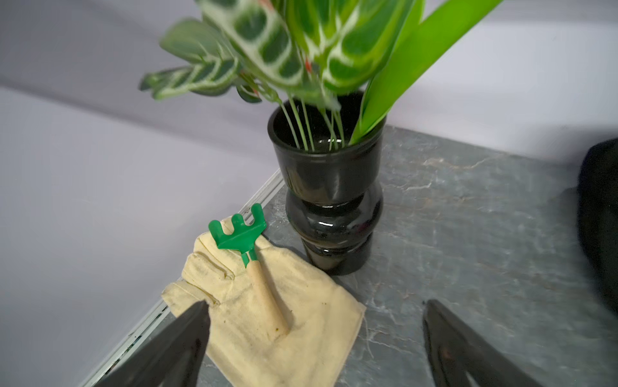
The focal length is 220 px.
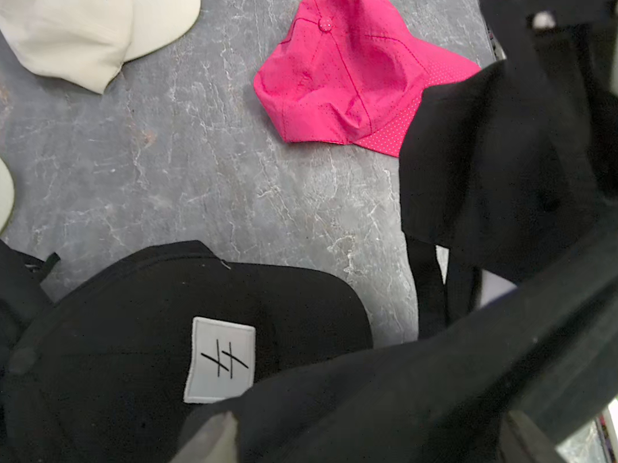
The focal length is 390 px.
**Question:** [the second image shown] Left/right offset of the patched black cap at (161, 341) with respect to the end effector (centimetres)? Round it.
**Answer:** 12 centimetres left

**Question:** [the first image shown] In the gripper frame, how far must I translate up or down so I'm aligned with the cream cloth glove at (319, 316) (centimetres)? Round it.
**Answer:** 14 centimetres down

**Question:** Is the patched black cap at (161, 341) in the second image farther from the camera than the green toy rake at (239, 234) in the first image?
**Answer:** No

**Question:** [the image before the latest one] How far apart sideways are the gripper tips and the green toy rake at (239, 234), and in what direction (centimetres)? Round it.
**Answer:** 10 centimetres left

